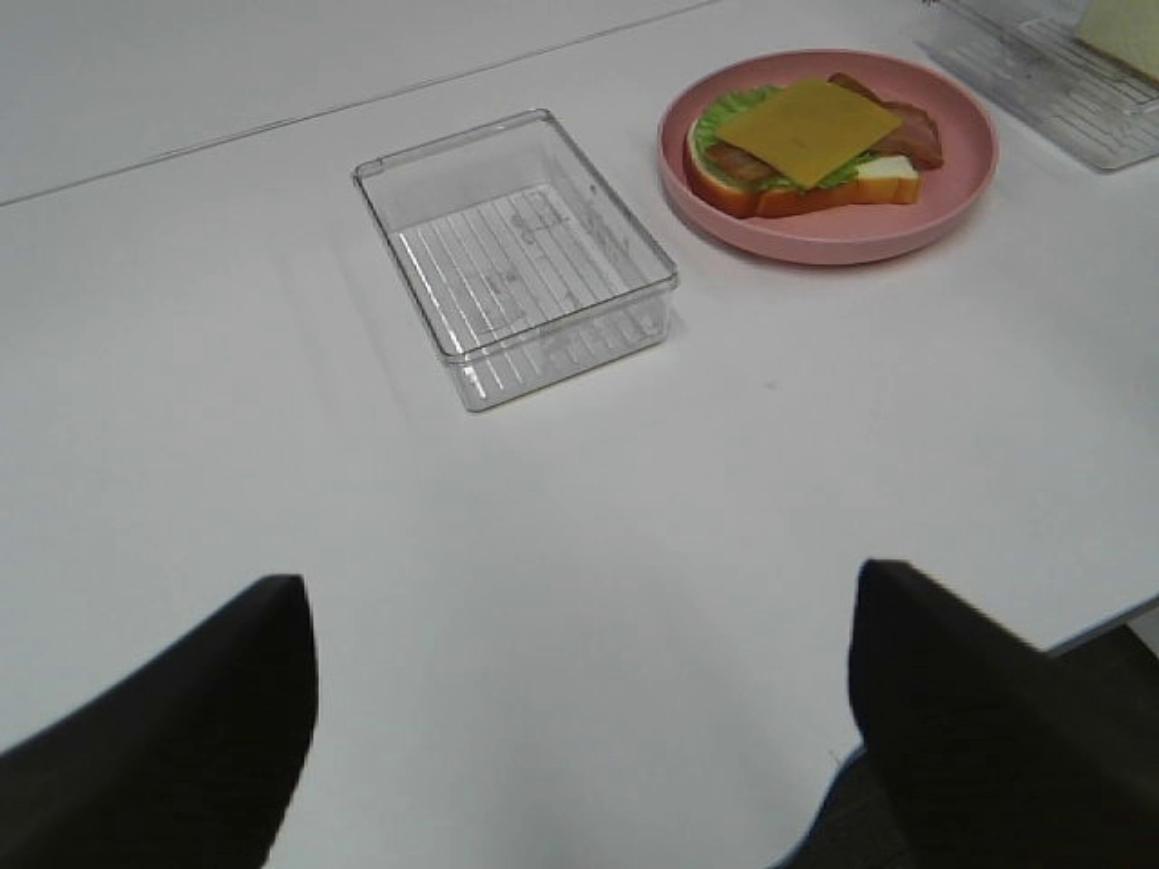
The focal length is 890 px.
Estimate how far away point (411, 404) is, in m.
0.486
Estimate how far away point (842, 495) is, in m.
0.426
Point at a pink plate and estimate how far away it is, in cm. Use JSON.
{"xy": [855, 234], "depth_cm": 54.1}
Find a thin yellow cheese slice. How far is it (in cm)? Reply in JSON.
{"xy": [815, 125], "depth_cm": 57.0}
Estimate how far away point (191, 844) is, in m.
0.085
